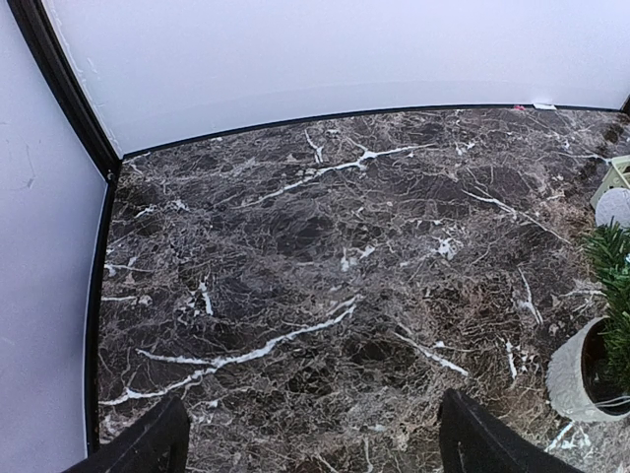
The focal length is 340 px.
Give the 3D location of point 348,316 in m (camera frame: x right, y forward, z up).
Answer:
(0.041, 0.320, -0.076)

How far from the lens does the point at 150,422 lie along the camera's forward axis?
73 mm

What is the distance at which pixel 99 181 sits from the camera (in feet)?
1.50

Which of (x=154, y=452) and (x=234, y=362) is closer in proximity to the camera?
(x=154, y=452)

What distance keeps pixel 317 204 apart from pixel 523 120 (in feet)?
1.36

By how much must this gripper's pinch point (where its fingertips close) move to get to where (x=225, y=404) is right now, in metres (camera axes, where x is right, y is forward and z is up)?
(-0.076, 0.184, -0.097)

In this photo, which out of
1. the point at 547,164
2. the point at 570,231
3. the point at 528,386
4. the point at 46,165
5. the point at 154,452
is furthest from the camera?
the point at 547,164

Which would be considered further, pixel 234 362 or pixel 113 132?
pixel 113 132

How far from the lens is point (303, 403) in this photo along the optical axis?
0.28 metres

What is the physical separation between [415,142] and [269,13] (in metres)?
0.27

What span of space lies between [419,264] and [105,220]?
1.356 feet

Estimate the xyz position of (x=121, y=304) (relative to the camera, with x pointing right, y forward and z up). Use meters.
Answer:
(-0.205, 0.331, -0.074)

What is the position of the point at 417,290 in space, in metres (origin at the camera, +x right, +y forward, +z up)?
(0.114, 0.332, -0.053)

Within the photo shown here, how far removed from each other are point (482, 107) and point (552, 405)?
0.47 meters

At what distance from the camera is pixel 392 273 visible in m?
0.34

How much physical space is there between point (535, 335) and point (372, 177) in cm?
27.1

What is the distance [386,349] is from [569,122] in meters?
0.58

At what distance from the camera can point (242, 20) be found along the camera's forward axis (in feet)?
1.19

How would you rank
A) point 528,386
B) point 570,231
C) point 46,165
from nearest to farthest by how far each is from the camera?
point 528,386 → point 46,165 → point 570,231

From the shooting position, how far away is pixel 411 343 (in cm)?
30.2

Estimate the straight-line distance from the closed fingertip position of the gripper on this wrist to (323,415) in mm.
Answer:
205

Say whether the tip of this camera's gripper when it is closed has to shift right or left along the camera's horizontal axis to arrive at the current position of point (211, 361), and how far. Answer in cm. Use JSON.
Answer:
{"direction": "left", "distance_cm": 9.3}

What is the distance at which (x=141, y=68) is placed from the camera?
0.38 meters

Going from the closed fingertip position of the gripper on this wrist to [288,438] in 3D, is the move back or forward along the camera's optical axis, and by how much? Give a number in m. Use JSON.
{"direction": "forward", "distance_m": 0.167}

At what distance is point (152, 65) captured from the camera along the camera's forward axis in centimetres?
38.2

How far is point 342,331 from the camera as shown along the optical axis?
0.31 m

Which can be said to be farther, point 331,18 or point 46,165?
point 331,18
